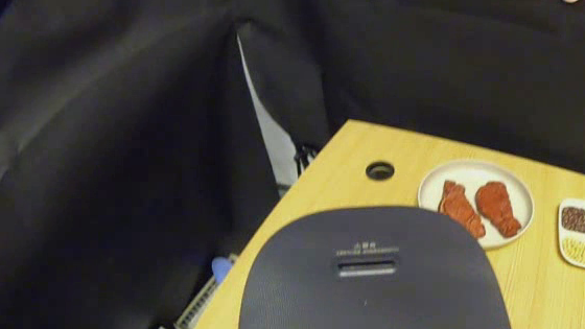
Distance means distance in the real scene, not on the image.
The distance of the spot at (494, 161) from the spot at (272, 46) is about 0.686 metres.
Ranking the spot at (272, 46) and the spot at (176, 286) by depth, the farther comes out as the spot at (176, 286).
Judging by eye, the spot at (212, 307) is 0.533 metres from the camera.
